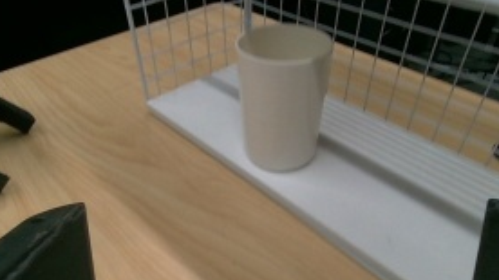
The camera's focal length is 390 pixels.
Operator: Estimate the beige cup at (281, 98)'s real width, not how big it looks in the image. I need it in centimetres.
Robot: About 6.3 cm.
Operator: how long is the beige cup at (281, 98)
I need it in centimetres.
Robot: Approximately 12.0 cm.
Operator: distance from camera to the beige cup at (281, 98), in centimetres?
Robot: Looks like 28.3 cm.
